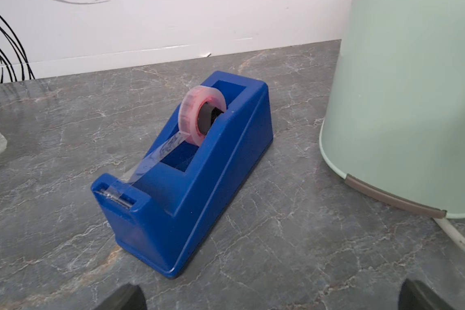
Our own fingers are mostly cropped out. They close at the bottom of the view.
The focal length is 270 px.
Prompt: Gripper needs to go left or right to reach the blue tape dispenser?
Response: left

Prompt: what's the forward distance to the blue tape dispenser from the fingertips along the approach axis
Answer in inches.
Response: 2.4 in

